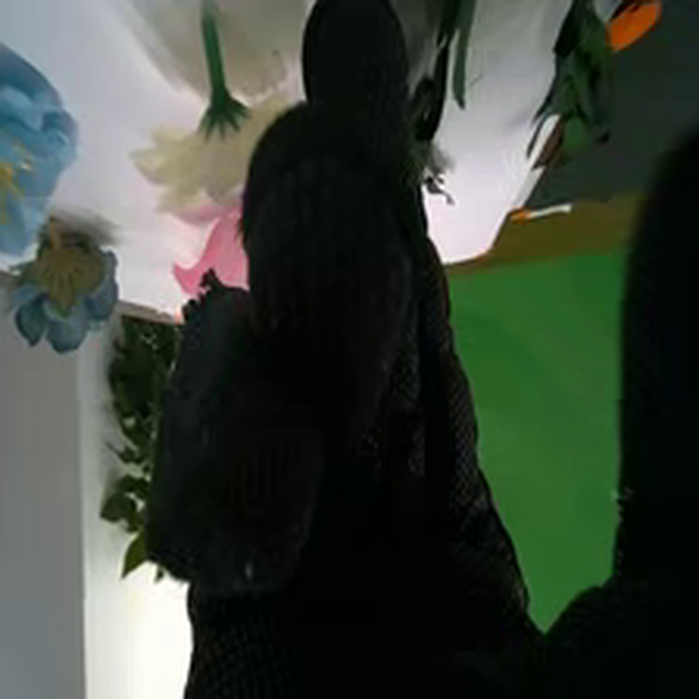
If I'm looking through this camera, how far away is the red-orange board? I can't find the red-orange board in this picture.
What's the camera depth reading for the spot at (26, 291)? 15.5 cm from the camera.
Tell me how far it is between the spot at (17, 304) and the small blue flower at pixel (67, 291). My estimate is 1.8 cm.
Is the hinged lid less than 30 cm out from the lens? I can't tell, because I don't see any hinged lid.
